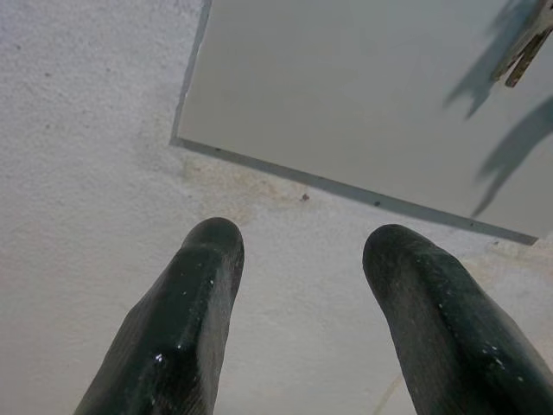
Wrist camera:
Operator: how far apart the point at <426, 216> and the point at <155, 316>
A) 10 centimeters
B) 5 centimeters
C) 22 centimeters
D) 47 centimeters
Robot: C)
Operator: Say the depth of the point at <278, 392>.
A) 34 centimeters
B) 16 centimeters
C) 7 centimeters
Robot: A)
Operator: Judging from the image, how far is the point at <94, 109> from the point at <530, 183>?
A) 27 centimeters
B) 9 centimeters
C) 16 centimeters
Robot: A)
Operator: Estimate depth: the point at <276, 63>.
A) 18 centimeters
B) 9 centimeters
C) 5 centimeters
Robot: A)
Operator: What's the 3D distance the point at <68, 98> to the point at <276, 63>?
A) 11 centimeters
B) 17 centimeters
Robot: A)
